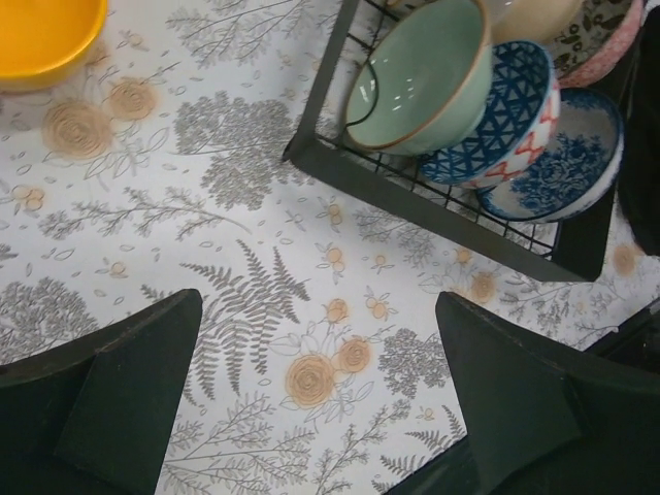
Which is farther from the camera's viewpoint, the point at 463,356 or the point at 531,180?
the point at 531,180

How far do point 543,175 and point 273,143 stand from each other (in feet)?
0.805

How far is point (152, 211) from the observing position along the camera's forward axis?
274 mm

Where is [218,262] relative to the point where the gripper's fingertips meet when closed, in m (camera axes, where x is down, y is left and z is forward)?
(-0.010, 0.073, 0.140)

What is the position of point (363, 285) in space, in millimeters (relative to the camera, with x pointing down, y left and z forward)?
(28, -34, 333)

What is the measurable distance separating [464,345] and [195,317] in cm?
9.2

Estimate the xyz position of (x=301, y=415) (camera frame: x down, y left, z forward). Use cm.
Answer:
(12.4, 1.5, 30.5)

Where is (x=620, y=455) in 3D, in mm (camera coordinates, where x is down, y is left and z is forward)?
(31, -45, 60)

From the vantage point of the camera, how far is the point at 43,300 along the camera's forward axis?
246 mm

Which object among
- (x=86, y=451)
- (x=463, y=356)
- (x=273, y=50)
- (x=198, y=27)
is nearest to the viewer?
(x=86, y=451)

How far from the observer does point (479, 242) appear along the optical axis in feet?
1.074

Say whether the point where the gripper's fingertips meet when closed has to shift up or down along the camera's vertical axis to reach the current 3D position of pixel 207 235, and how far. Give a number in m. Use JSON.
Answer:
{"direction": "up", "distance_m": 0.029}

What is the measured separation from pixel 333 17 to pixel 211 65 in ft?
0.386

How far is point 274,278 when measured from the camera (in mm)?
304

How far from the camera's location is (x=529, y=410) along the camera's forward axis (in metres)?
0.084

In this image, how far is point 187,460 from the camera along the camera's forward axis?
0.272 metres

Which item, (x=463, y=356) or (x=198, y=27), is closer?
(x=463, y=356)

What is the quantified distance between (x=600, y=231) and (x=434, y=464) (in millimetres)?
252

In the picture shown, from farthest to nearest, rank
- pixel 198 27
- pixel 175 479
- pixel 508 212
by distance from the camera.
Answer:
pixel 508 212, pixel 198 27, pixel 175 479

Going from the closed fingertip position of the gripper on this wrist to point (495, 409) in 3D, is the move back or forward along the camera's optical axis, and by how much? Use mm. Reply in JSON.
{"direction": "back", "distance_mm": 49}

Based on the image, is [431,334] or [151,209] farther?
[431,334]

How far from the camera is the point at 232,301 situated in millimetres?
291

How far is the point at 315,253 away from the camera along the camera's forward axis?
0.318 m

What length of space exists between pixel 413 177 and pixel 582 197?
129 millimetres

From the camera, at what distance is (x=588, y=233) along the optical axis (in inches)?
14.37

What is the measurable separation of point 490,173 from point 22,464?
282 millimetres

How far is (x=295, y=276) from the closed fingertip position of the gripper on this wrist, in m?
0.162
